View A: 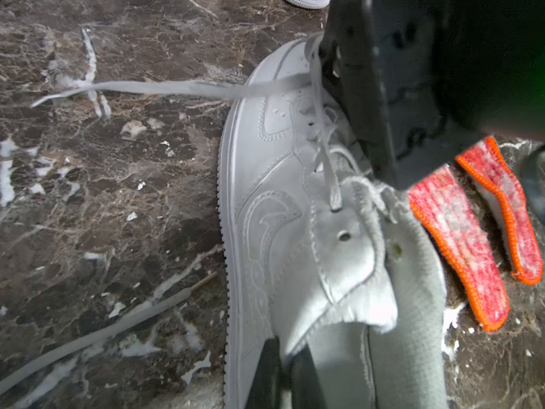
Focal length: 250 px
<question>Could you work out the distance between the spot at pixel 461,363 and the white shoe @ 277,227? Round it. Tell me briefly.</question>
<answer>21 cm or so.</answer>
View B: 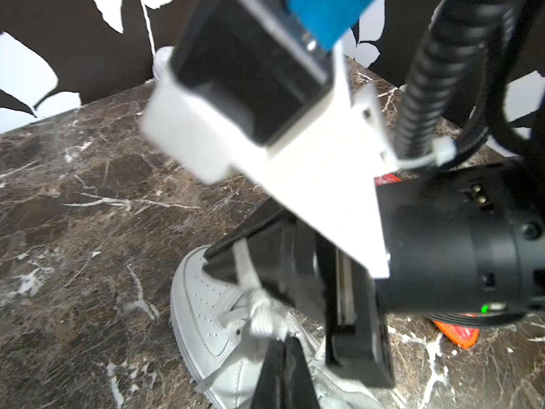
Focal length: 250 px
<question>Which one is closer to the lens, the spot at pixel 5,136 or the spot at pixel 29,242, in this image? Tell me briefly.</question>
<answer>The spot at pixel 29,242, it seems.</answer>
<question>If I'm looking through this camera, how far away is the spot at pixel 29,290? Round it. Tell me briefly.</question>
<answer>28 cm from the camera.</answer>
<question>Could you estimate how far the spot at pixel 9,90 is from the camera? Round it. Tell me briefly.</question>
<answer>Approximately 37 cm.</answer>
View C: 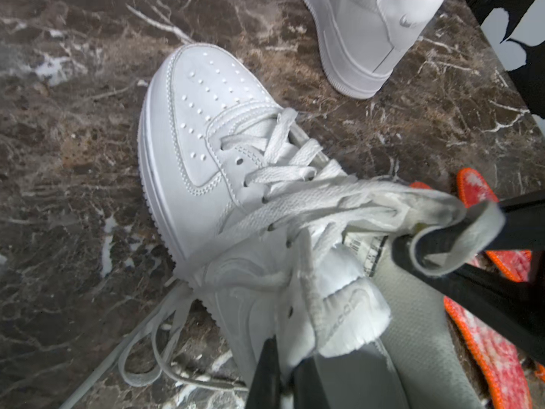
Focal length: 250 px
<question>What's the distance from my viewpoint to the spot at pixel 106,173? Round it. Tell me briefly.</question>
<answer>Around 20 cm.</answer>
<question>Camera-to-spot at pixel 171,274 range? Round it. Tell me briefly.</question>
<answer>The spot at pixel 171,274 sits about 19 cm away.</answer>
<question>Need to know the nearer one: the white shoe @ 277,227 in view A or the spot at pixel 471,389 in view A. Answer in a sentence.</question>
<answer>The closer one is the white shoe @ 277,227 in view A.</answer>
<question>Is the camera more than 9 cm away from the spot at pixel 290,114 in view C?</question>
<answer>yep</answer>
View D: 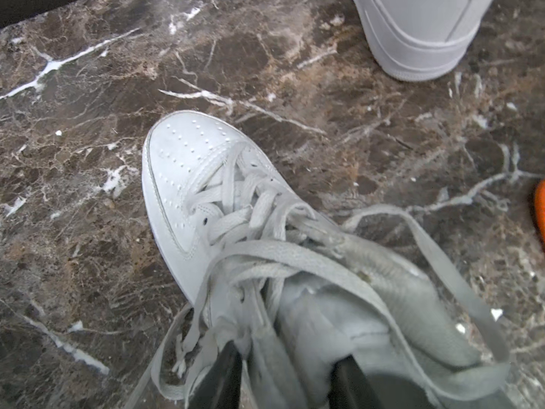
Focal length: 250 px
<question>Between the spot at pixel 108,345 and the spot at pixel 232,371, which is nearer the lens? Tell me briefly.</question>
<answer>Should be the spot at pixel 232,371.</answer>
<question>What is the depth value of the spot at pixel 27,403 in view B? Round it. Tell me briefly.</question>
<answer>It's 23 cm away.</answer>
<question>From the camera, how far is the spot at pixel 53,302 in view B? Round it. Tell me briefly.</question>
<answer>Around 28 cm.</answer>
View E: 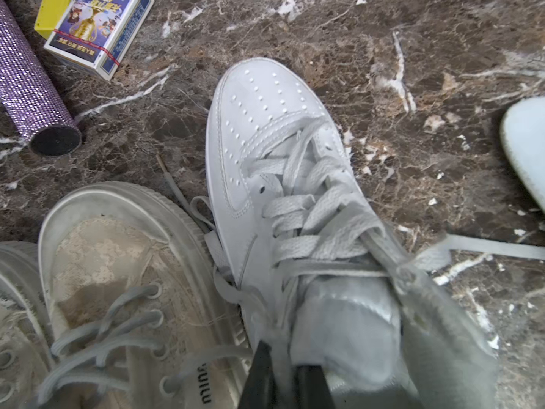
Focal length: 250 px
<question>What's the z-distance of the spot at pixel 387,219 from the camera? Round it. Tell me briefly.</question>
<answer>Somewhere near 19 cm.</answer>
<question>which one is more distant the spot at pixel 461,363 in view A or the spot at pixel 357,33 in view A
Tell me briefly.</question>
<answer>Farther: the spot at pixel 461,363 in view A</answer>
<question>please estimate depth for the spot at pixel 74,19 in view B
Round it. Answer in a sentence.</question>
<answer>The spot at pixel 74,19 in view B sits about 38 cm away.</answer>
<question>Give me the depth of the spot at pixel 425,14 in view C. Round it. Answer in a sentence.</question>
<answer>The camera is 22 cm from the spot at pixel 425,14 in view C.</answer>
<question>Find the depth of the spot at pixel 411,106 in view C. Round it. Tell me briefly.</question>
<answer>Its depth is about 35 cm.</answer>
